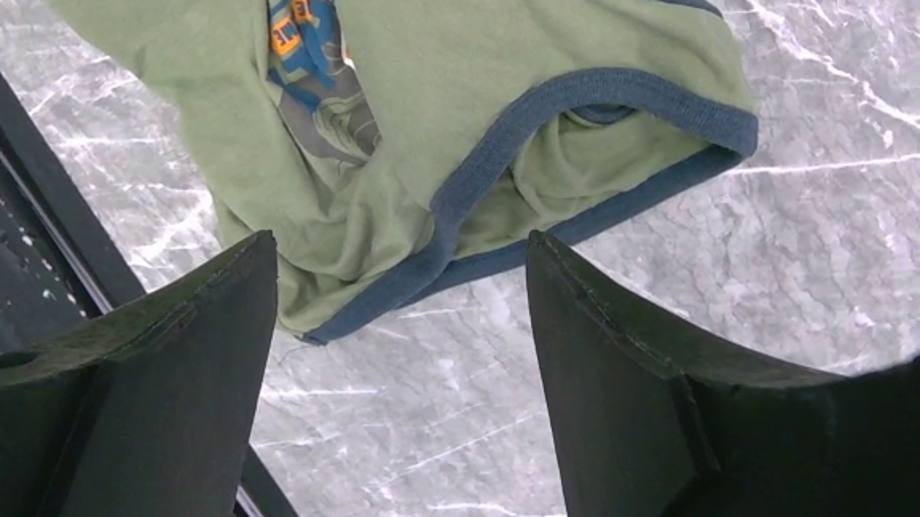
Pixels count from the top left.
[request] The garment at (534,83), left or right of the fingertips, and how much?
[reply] right 5.2 cm
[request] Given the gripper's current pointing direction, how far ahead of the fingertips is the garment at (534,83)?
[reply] 11.7 cm
